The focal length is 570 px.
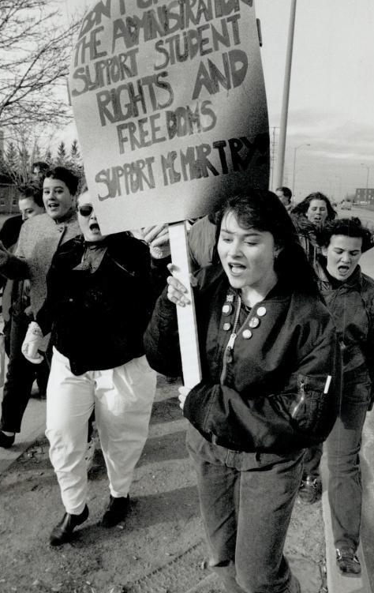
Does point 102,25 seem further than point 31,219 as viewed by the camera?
No

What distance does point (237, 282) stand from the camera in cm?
195

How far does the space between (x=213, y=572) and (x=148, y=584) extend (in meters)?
0.32

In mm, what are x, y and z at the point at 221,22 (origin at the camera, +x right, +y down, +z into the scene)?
(118, -942, 1945)

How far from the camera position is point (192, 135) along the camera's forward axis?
2.04m

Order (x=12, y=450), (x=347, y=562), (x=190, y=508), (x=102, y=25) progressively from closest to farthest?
(x=102, y=25) < (x=347, y=562) < (x=190, y=508) < (x=12, y=450)

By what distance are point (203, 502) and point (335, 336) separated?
0.81 meters

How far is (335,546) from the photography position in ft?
9.25

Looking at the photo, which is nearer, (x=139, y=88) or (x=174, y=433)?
(x=139, y=88)

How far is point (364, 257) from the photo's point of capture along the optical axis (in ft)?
52.9

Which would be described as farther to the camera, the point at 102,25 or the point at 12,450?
the point at 12,450

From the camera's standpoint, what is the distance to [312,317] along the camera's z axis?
1.92m

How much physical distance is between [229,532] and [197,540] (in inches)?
37.3

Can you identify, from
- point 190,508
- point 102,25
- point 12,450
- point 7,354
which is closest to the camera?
point 102,25

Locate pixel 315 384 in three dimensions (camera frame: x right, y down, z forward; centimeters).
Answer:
(41, 28, 187)

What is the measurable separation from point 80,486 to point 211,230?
1571 mm

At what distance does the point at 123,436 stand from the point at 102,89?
1765 mm

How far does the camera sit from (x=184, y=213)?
6.85 feet

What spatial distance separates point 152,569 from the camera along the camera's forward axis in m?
2.80

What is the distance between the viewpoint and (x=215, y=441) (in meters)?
2.03

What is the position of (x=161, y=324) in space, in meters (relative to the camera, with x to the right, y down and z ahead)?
(-0.09, 0.10, 2.07)

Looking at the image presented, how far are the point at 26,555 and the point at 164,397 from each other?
7.51 ft

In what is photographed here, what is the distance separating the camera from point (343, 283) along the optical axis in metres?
2.96
